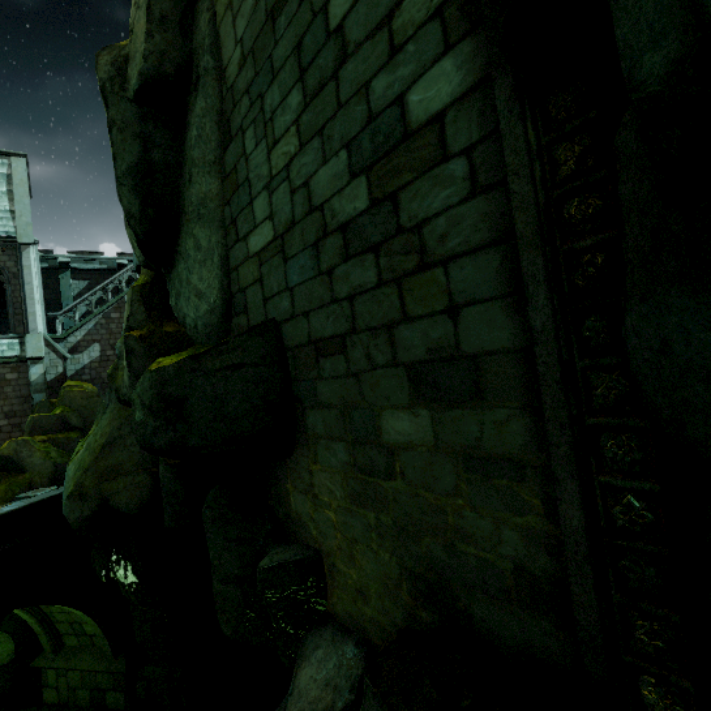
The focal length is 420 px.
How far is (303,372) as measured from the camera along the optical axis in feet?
20.3

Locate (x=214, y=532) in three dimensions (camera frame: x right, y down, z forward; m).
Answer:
(-2.57, 3.24, 7.65)

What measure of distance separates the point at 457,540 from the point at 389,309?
7.87 feet

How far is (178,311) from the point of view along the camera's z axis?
375 inches

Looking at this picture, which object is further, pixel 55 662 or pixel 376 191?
pixel 55 662

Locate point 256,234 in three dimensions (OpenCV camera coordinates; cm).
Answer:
(-169, -207, 705)

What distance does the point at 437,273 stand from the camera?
3.93m

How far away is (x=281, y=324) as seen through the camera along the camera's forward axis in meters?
6.61

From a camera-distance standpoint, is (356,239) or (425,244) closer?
(425,244)

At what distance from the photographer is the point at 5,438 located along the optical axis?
2119 centimetres

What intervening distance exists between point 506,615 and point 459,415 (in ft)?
5.71

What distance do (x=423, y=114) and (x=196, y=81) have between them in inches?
271

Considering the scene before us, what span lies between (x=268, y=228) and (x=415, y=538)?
16.3 ft

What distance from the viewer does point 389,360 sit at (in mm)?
4599

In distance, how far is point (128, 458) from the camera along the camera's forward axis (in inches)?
464

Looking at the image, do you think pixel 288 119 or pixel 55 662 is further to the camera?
pixel 55 662

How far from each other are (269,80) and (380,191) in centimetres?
333

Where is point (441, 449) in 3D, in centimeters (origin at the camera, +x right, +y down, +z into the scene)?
(84, 91, 411)

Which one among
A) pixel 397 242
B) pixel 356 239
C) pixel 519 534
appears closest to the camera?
pixel 519 534

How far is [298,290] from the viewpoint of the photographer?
6.08m

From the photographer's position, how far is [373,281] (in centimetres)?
469

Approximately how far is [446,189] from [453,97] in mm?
764

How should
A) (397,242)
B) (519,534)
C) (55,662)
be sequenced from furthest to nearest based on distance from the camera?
1. (55,662)
2. (397,242)
3. (519,534)
